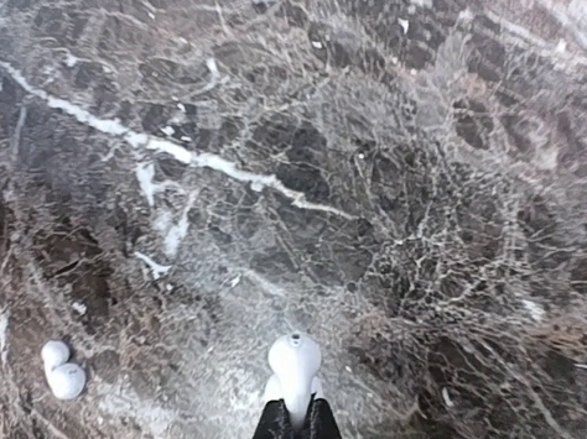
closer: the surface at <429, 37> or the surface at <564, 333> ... surface at <564, 333>
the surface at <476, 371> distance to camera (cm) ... 12.5
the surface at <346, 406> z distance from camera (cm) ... 13.5
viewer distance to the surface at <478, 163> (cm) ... 13.5
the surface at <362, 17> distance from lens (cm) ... 15.5
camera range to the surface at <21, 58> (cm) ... 21.6
